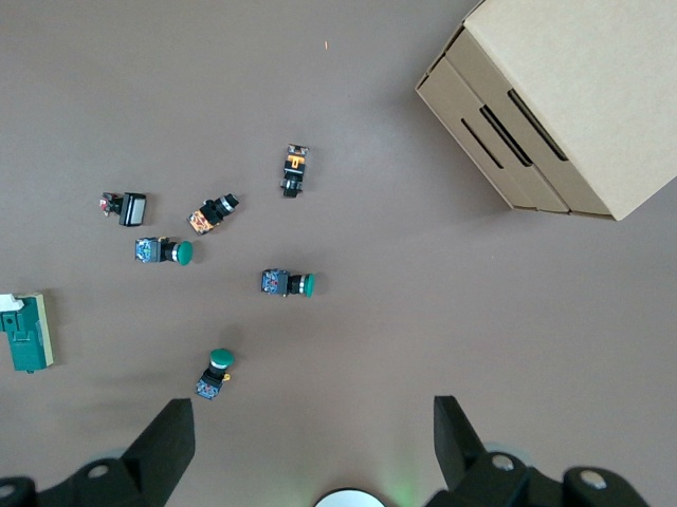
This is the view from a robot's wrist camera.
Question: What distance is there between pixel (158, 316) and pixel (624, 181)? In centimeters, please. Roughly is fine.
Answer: roughly 66 centimeters

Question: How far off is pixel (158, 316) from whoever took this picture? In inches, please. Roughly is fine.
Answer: roughly 26 inches

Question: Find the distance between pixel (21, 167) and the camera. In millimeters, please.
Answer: roughly 631 millimeters

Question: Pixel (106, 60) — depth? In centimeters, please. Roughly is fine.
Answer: roughly 61 centimeters

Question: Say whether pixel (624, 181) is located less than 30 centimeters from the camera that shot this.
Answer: nope

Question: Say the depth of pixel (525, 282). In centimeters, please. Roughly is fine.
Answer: roughly 66 centimeters

